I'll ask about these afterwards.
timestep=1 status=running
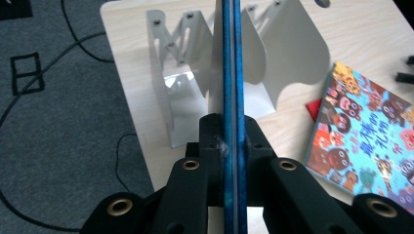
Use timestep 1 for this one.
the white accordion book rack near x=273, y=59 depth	39.4 centimetres
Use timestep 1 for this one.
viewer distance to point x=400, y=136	44.1 centimetres
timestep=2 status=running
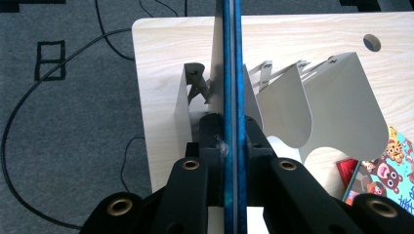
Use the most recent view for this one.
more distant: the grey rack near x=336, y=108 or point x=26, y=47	point x=26, y=47
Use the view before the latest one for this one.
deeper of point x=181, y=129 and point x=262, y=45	point x=181, y=129
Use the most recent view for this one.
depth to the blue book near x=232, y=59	8.9 centimetres
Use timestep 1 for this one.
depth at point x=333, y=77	45.5 centimetres
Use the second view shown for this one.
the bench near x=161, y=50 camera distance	39.1 centimetres
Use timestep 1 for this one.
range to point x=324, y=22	54.4 centimetres
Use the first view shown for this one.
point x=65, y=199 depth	86.0 centimetres
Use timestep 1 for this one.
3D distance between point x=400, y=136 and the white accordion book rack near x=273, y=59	32.3 centimetres
